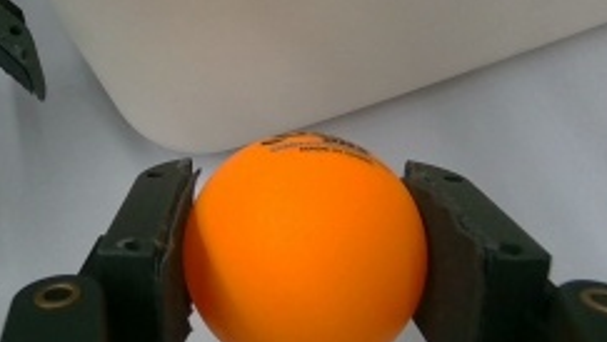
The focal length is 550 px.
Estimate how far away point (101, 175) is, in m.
0.198
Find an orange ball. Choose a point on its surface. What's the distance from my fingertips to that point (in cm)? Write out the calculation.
Where the fingertips would meet: pixel (286, 193), depth ≈ 11.2 cm
Orange ball: pixel (303, 258), depth ≈ 6.6 cm
Forward = object depth − fingertip depth = 6.6 − 11.2 = -4.6 cm
Right of the fingertips ≈ -0.2 cm
Down from the fingertips ≈ 0.5 cm
Total distance = √(forward² + right² + down²) = √((-4.6)² + (-0.2)² + 0.5²) = 4.6 cm
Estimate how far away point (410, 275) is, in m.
0.072
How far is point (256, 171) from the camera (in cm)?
7.4
